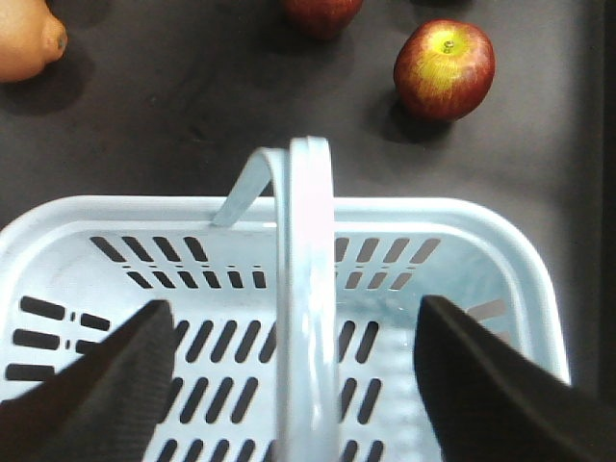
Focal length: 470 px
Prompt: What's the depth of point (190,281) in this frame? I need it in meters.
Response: Roughly 0.313 m.

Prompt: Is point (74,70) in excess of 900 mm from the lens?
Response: no

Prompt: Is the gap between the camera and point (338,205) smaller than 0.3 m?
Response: yes

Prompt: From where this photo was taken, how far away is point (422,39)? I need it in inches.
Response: It's 13.9 in away.

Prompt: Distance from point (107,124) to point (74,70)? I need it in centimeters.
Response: That's roughly 7.3 cm.

